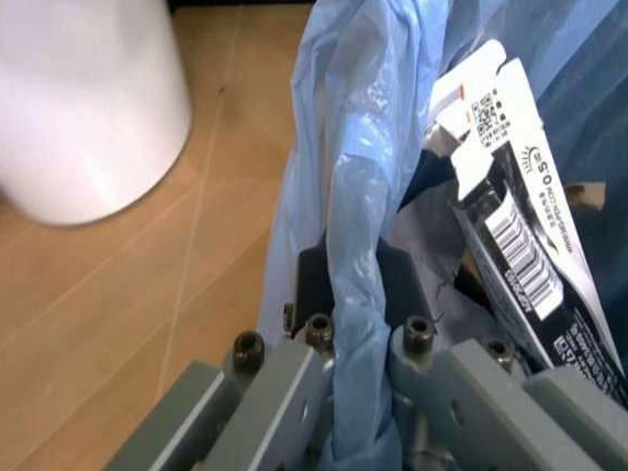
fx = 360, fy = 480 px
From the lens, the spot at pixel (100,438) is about 44 cm away.
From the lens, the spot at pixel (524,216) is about 15 cm away.
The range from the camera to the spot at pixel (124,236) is 58 cm.
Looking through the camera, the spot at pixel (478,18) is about 15 cm away.
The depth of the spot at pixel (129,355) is 49 cm.
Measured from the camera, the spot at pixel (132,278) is 54 cm away.
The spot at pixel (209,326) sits 51 cm from the camera.
